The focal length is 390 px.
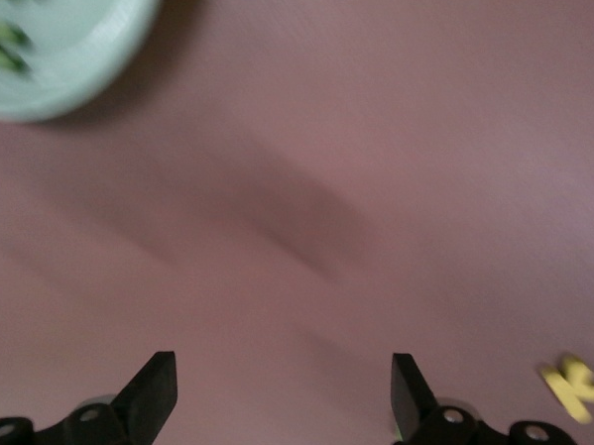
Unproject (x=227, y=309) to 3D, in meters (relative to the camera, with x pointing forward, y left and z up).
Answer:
(0.242, 0.044, -0.055)

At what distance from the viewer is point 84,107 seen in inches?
8.64

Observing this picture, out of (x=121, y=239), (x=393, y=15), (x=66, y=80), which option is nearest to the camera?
(x=393, y=15)

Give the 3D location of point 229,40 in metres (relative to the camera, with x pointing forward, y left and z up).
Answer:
(0.195, 0.034, 0.092)

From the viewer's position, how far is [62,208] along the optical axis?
242mm

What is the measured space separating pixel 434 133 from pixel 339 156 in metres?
0.049

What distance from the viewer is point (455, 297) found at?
0.213 metres

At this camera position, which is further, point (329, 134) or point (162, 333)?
point (162, 333)

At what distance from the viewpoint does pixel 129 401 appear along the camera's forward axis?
0.116 meters

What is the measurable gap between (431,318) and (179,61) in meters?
0.198

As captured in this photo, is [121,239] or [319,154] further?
[121,239]

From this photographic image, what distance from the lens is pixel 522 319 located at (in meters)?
0.209

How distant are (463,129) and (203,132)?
13.5 cm

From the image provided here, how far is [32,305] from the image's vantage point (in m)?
0.270

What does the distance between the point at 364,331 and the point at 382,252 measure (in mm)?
52

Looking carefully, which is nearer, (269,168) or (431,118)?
(431,118)

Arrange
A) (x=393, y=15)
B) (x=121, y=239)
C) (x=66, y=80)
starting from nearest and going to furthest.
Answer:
(x=393, y=15) < (x=66, y=80) < (x=121, y=239)

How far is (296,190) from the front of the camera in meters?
0.212

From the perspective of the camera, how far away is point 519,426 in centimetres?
9.8

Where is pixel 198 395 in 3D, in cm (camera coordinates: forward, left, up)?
(26.7, 6.9, -12.2)

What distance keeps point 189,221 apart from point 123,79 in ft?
0.277

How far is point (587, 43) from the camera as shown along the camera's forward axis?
0.551 feet

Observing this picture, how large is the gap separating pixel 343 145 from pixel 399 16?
0.211 ft
